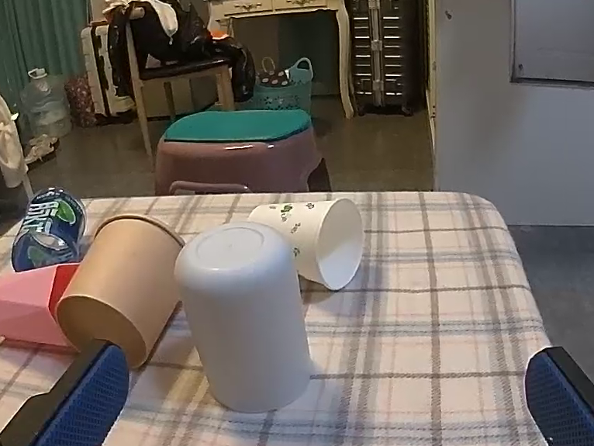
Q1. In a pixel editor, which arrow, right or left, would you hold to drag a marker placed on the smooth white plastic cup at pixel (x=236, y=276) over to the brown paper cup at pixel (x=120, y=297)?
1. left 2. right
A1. 1

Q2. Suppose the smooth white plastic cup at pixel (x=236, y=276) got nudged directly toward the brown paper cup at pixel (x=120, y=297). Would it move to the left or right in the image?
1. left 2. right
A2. 1

